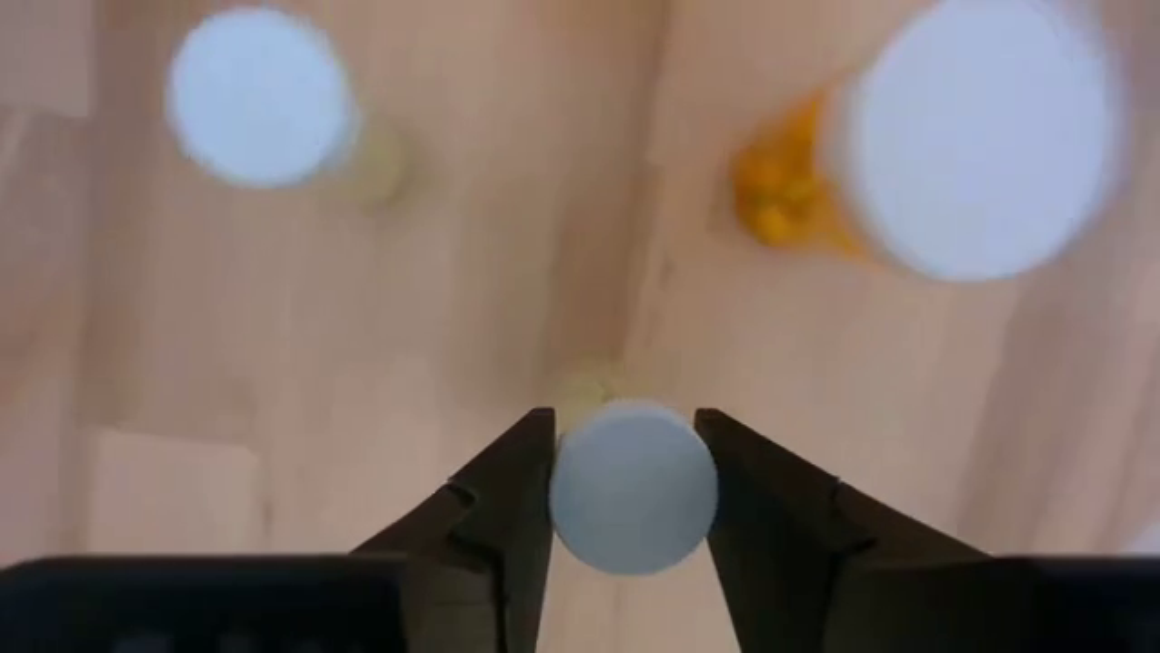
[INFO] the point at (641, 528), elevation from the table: 7 centimetres
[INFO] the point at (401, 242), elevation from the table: 0 centimetres
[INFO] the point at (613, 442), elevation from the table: 7 centimetres
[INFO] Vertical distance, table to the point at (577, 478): 7 centimetres
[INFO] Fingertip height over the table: 5 centimetres
